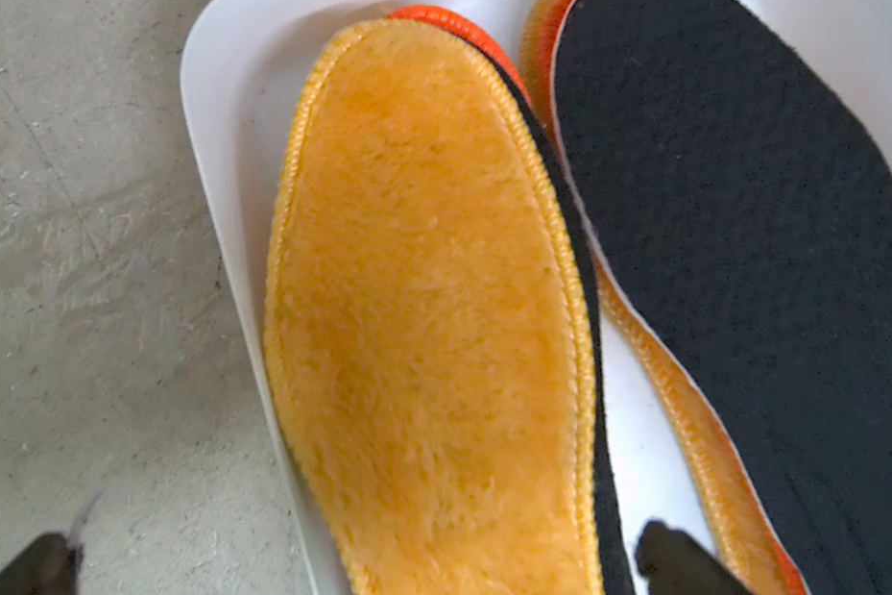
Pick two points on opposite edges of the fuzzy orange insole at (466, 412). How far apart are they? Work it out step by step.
Actual size ≈ 7.7 cm
Edges: (284, 436), (596, 396)
Size in pixels = sqrt((596 - 284)^2 + (436 - 396)^2) = 315 px
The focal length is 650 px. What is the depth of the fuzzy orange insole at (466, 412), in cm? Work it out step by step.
Depth = focal length * actual size / size in pixels = 650 * 7.7 / 315 = 15.9 cm
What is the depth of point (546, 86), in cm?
18.2
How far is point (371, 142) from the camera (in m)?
0.166
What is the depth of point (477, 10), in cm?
20.5
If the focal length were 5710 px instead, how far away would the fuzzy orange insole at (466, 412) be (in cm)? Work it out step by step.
Depth = focal length * actual size / size in pixels = 5710 * 7.7 / 315 = 139.6 cm
